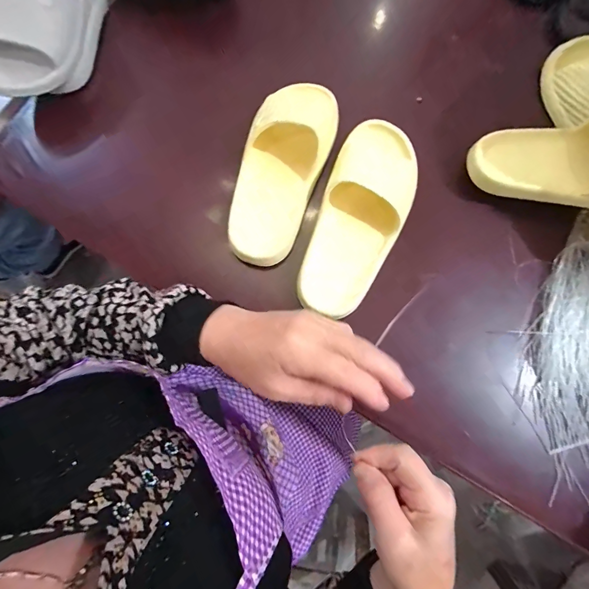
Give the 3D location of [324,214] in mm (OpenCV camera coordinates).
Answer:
(36, -96, 404)

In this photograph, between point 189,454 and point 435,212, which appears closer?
point 189,454

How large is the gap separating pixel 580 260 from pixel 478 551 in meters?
1.092

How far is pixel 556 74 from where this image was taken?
46.3cm

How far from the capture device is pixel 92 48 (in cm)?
47.0

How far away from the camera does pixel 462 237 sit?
1.411 feet

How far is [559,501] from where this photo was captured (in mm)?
369

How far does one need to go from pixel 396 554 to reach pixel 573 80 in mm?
590

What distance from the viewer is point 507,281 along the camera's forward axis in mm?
416

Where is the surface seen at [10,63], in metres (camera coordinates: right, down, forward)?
(-0.348, -0.283, 0.415)

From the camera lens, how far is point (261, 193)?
1.341ft

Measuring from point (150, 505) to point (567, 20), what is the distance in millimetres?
795

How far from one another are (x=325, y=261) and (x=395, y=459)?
0.728ft

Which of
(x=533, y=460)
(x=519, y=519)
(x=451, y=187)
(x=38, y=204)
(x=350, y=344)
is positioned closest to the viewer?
(x=350, y=344)

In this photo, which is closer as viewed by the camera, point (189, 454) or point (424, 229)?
point (189, 454)

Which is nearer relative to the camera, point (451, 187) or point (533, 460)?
point (533, 460)

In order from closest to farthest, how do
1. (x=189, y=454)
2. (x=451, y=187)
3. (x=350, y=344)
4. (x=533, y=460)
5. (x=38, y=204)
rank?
(x=350, y=344)
(x=189, y=454)
(x=533, y=460)
(x=451, y=187)
(x=38, y=204)

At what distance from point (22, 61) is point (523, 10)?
0.716 metres

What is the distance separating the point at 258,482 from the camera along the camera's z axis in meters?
0.290

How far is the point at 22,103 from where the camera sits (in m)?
0.447

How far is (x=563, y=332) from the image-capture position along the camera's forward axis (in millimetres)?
397

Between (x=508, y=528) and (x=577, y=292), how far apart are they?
3.278ft

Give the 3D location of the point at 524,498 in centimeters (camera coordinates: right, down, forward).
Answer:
(25.8, 22.9, 38.0)
